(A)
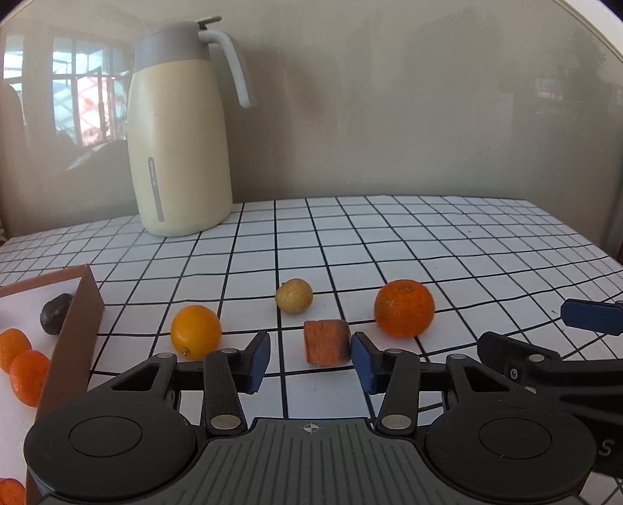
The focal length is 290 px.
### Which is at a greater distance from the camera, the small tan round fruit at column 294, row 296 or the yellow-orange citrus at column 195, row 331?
the small tan round fruit

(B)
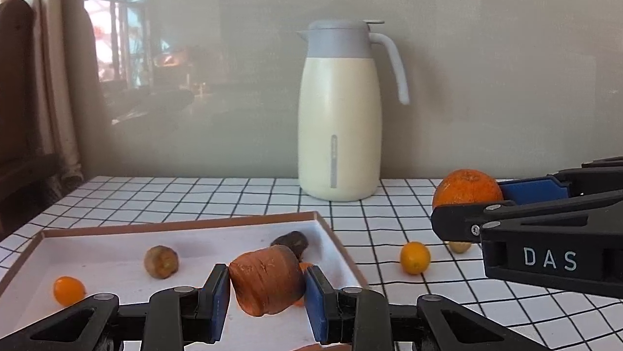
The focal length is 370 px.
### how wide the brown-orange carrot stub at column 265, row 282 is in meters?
around 0.027m

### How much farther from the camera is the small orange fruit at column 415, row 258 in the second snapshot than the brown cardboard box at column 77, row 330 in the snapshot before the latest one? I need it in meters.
0.199m

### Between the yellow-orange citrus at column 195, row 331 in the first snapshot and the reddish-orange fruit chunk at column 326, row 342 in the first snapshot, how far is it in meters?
around 0.080m

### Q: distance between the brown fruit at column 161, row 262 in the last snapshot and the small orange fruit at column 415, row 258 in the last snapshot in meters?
around 0.267m

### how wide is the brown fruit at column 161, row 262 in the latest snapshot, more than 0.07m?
no

